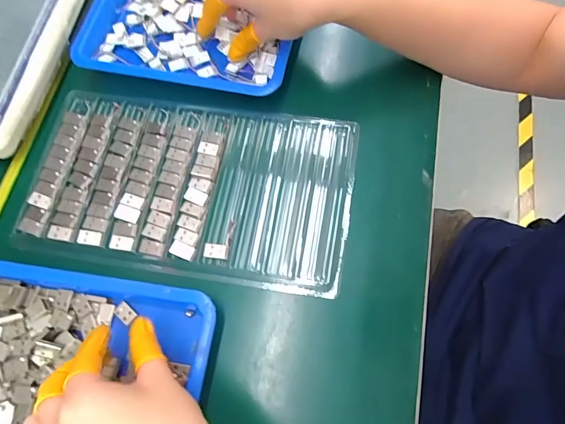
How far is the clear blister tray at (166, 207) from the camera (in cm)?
33.8
